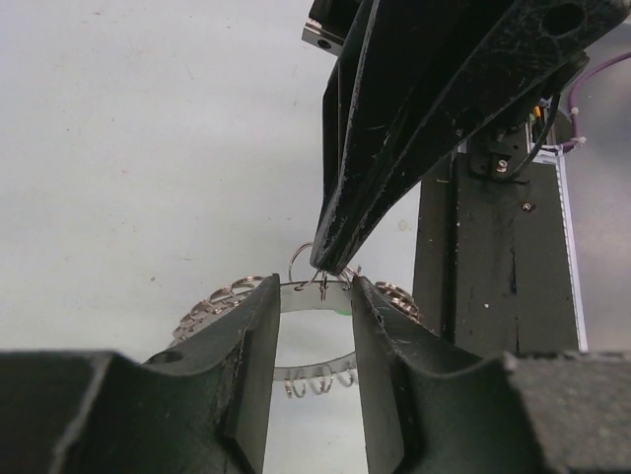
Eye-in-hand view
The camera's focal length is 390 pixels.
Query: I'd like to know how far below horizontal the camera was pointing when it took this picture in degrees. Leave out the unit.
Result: 63
